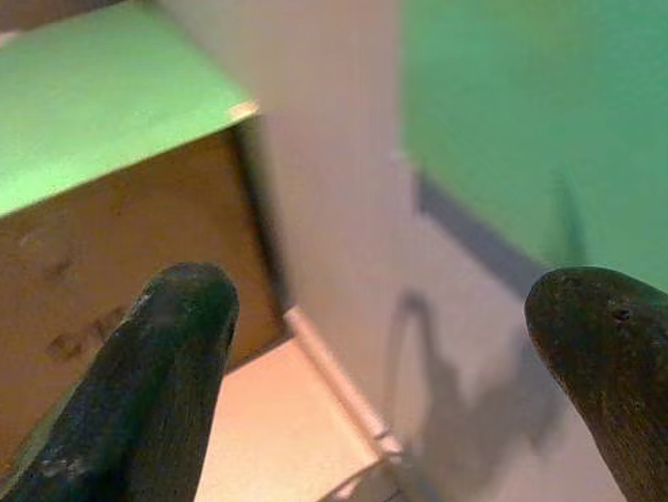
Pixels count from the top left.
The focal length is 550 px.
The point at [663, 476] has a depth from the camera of 7 centimetres.
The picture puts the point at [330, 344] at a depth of 83 centimetres.
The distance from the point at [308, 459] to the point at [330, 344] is 22 centimetres.
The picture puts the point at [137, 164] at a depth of 64 centimetres.
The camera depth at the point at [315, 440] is 92 centimetres.
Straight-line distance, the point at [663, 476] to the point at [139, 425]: 6 centimetres.
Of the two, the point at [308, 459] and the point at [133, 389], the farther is the point at [308, 459].
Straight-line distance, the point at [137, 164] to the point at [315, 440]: 55 centimetres.
